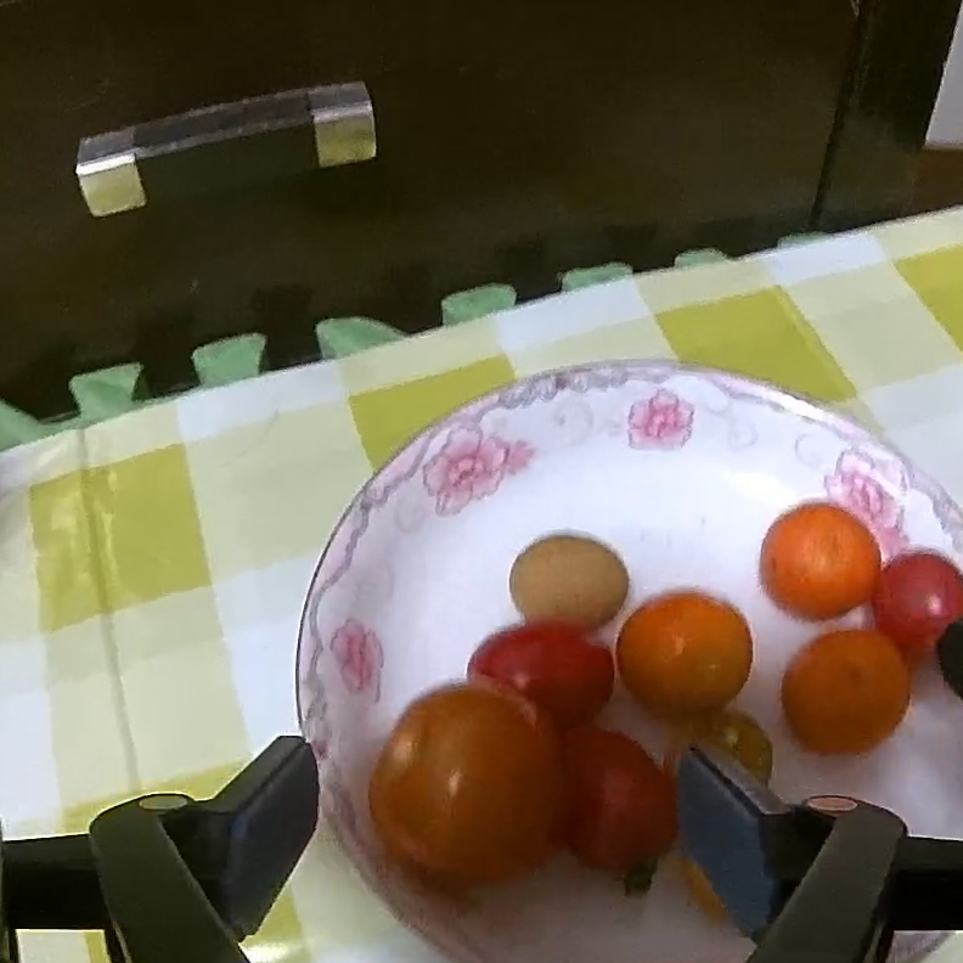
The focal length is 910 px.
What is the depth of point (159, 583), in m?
0.255
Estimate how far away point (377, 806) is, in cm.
17.8
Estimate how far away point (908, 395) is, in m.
0.302
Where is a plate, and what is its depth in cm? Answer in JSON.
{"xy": [677, 467], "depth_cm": 26.5}
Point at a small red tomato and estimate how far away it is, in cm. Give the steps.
Location: (563, 670)
Endpoints: (492, 636), (609, 697)
Span in the image = √((609 - 492)² + (697 - 636)²) = 132 px
Actual span ≈ 3.1 cm
Distance = focal length · actual span / span in the image = 910 · 3.1 / 132 = 21.4 cm
